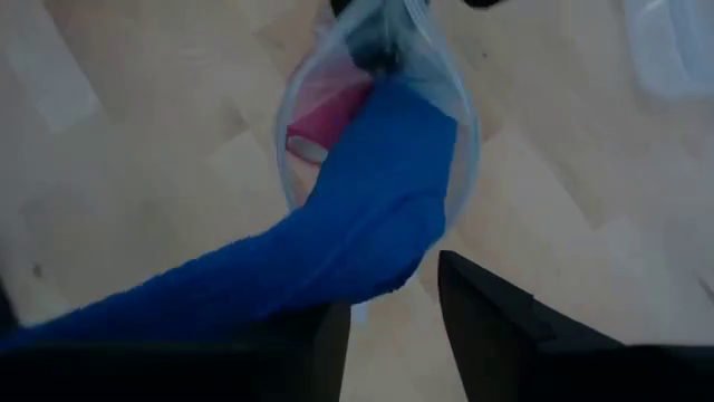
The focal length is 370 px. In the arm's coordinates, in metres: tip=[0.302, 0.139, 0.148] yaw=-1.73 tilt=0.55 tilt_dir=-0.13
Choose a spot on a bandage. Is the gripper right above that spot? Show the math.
Bandage: at (357, 233)
Where the gripper would land: (396, 264)
Offset right in the picture ≈ -0.010 m
Offset up in the picture ≈ 0.006 m
Picture right, in the arm's axes = (cos(yaw), sin(yaw)) = (cos(-1.73), sin(-1.73)) = (-0.159, -0.987)
Picture up, in the arm's axes = (-sin(yaw), cos(yaw)) = (0.987, -0.159)
Move = offset right * picture right + offset up * picture up = -0.010 * (-0.159, -0.987) + 0.006 * (0.987, -0.159) = (0.008, 0.009) m
Goal = tip + move = (0.302, 0.139) + (0.008, 0.009) = (0.310, 0.148) m
Distance to move = sqrt(0.008^2 + 0.009^2) = 0.012 m
Lined up (within 0.02 m)? 0.012 < 0.02, so yes
